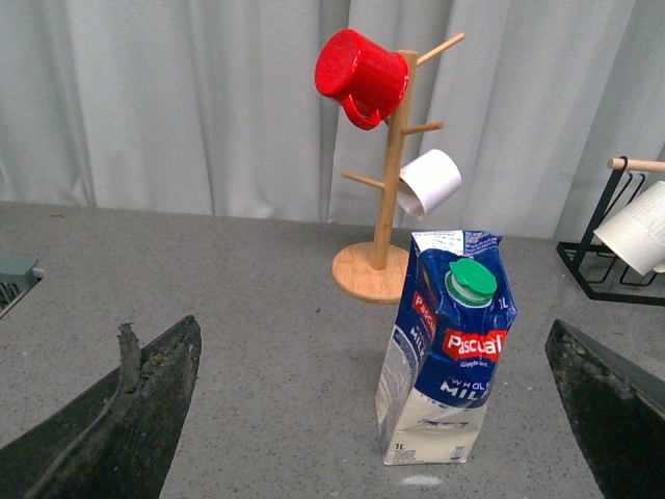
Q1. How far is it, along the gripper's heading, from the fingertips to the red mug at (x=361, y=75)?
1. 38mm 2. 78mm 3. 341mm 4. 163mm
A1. 3.

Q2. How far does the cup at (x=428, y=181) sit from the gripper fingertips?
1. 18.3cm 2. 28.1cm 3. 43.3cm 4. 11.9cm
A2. 3.

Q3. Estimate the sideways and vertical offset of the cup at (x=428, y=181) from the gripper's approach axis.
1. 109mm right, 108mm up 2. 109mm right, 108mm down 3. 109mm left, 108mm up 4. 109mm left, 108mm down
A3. 2.

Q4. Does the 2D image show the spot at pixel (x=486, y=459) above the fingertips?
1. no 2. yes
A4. 1.

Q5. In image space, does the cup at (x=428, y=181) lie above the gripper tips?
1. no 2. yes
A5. 2.

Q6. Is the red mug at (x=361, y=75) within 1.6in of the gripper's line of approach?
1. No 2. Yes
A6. 2.

